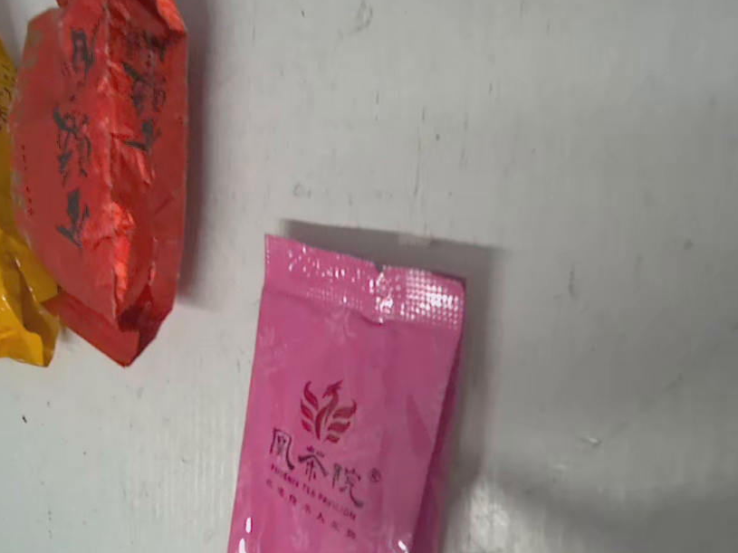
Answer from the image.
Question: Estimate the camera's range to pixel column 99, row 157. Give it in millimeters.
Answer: 134 mm

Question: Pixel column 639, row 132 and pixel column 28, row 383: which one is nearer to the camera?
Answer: pixel column 639, row 132

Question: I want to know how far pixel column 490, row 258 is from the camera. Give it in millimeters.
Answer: 122 mm

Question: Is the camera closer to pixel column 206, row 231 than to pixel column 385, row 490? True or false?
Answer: false

